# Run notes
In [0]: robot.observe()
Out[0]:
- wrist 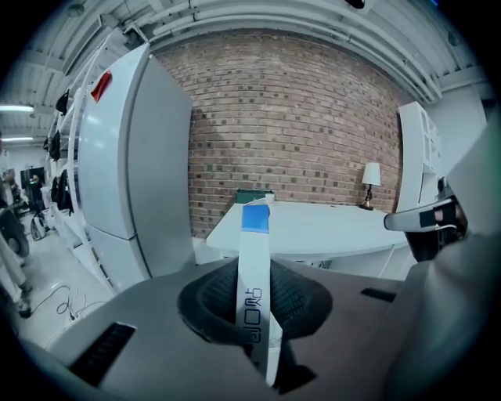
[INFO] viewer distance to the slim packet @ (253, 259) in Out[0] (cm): 8.2
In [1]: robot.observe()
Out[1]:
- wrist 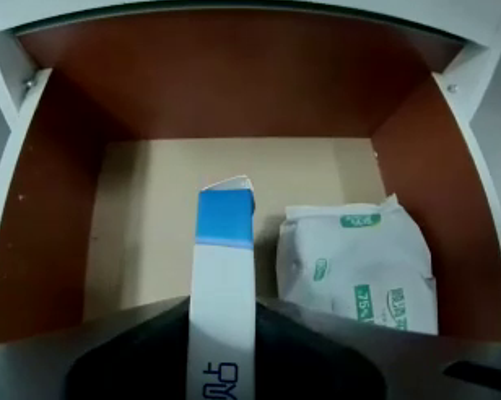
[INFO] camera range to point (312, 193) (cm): 19.5
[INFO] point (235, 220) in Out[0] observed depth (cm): 52.6
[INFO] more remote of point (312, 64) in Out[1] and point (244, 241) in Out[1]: point (312, 64) in Out[1]
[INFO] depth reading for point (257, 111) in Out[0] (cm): 82.3
